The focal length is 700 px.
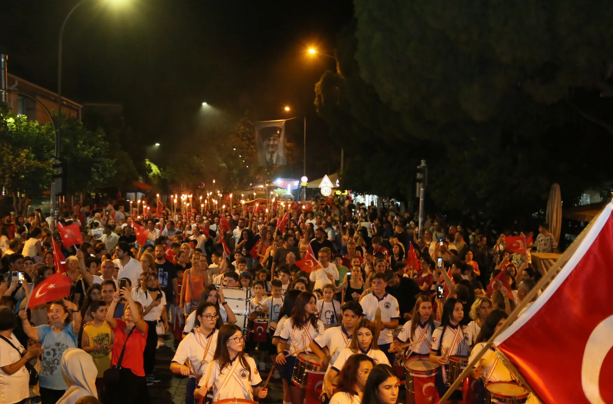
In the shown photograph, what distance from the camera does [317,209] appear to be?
109ft

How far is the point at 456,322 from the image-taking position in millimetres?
7052

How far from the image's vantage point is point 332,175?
4916 centimetres

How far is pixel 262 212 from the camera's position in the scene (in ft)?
92.4

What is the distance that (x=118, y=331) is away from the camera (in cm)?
675

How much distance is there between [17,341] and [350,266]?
7338 mm

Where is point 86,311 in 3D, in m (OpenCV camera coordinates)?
(-2.33, 1.16, 7.42)

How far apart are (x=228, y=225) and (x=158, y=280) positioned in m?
10.7

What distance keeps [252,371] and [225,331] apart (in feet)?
1.45

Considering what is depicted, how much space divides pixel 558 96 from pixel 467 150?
4978 millimetres

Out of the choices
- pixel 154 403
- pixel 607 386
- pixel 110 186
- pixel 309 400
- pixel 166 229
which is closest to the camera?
pixel 607 386

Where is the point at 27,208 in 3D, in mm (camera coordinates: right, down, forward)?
(-12747, 280, 32042)

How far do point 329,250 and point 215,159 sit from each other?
53.2m

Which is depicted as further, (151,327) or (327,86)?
(327,86)

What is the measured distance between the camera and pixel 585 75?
53.0ft

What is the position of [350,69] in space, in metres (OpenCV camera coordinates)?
(2.23, -6.65, 35.27)

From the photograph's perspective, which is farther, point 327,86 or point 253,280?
point 327,86

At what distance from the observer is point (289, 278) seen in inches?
409

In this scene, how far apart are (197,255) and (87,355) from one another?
498cm

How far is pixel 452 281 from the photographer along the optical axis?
9.82m

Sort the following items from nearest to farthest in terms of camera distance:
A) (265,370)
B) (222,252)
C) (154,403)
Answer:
(154,403) → (265,370) → (222,252)

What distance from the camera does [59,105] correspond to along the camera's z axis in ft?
67.0

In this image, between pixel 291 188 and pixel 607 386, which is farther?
pixel 291 188
